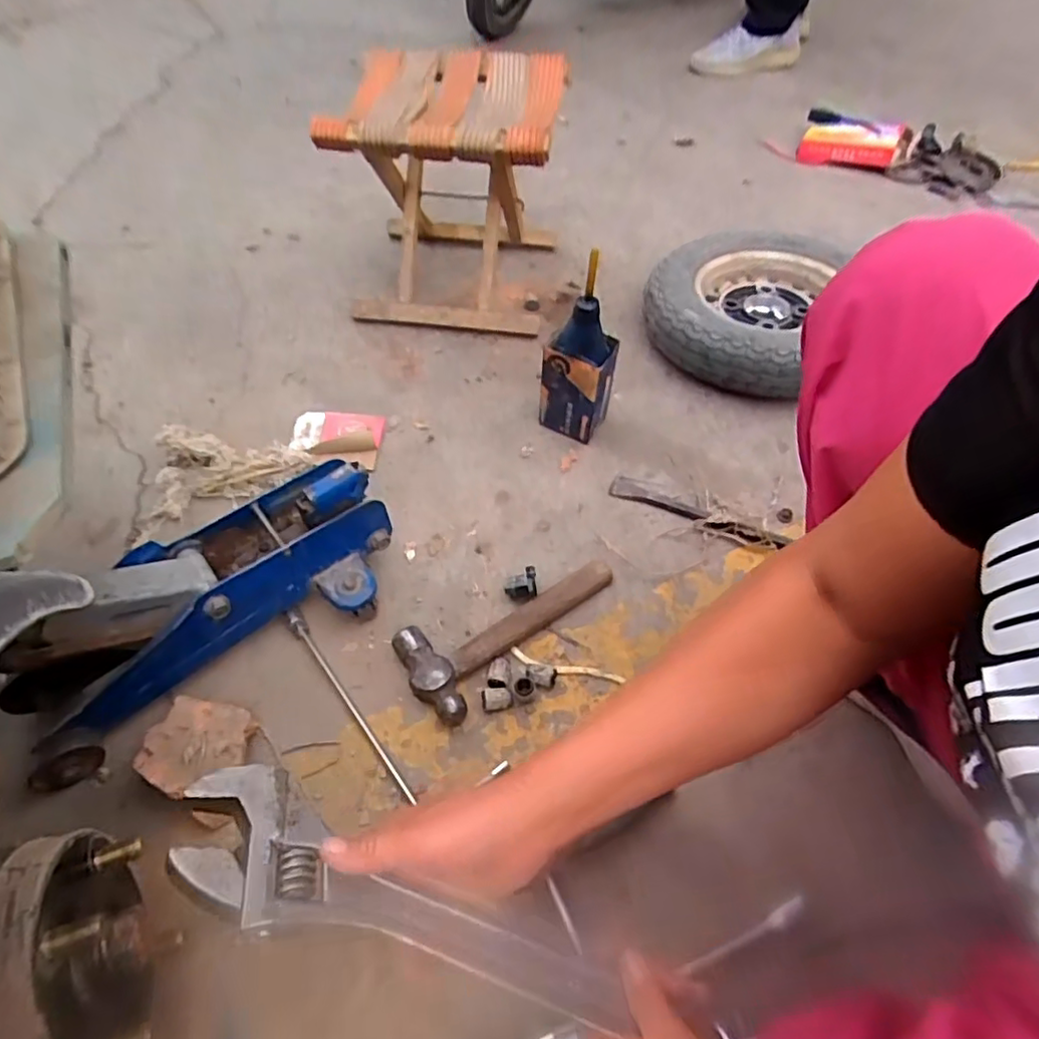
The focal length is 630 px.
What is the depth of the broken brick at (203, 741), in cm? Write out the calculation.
Opposite edges: (233, 704), (159, 791)
True size ≈ 10.7 cm
Size in pixels = √((233 − 159)² + (791 − 704)²) = 114 px
Distance = focal length × true size / size in pixels = 630 × 10.7 / 114 = 59.1 cm
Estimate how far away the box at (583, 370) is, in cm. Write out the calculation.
Opposite edges: (592, 296), (565, 437)
True size ≈ 17.8 cm
Size in pixels = √((592 − 565)² + (437 − 296)²) = 144 px
Distance = focal length × true size / size in pixels = 630 × 17.8 / 144 = 77.9 cm
